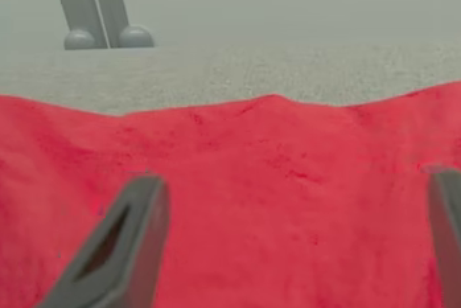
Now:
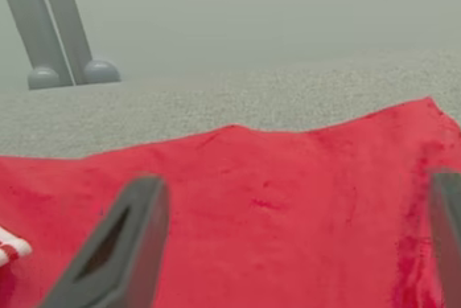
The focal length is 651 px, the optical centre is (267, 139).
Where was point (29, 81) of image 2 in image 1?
[65, 42]
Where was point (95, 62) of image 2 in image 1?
[131, 28]
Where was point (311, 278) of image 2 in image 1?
[346, 250]
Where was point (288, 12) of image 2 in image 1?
out of view
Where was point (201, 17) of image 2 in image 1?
out of view
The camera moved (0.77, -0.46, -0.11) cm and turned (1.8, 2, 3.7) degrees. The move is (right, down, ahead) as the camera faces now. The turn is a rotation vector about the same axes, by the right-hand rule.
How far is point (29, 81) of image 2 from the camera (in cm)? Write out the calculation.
In image 1: (65, 42)
Lens distortion: small
Without the rotation = (65, 42) rotated by (-1.8, -2, -3.7) degrees = (35, 76)
Parallax in x = 35 - 29 = 6 px, too small to triangulate
Estimated depth ≈ 80.0 cm
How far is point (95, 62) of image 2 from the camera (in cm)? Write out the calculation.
In image 1: (131, 28)
Lens distortion: small
Without the rotation = (131, 28) rotated by (-1.8, -2, -3.7) degrees = (102, 58)
Parallax in x = 102 - 95 = 7 px, too small to triangulate
Estimated depth ≈ 79.2 cm
